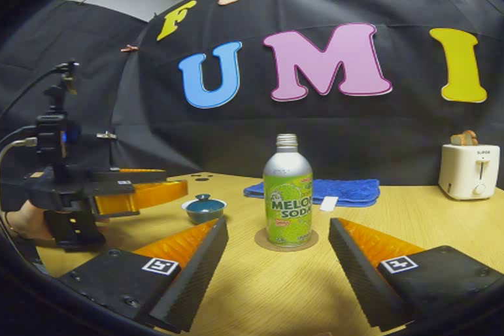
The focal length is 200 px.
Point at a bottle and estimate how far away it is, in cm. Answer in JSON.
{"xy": [288, 191], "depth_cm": 23.6}
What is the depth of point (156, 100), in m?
0.69
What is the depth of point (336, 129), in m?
0.55
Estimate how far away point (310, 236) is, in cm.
27.0
